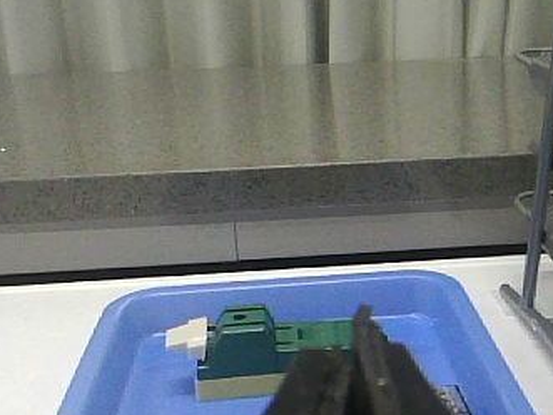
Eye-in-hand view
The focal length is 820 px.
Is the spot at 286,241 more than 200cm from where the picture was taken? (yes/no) no
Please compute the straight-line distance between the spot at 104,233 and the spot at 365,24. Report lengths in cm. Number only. 62.2
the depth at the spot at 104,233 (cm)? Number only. 73.4
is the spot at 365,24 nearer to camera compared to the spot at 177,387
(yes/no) no
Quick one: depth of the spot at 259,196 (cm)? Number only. 72.0
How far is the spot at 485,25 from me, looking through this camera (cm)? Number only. 118.1
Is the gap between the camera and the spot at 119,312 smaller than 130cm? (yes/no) yes
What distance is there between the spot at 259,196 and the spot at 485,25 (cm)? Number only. 61.6
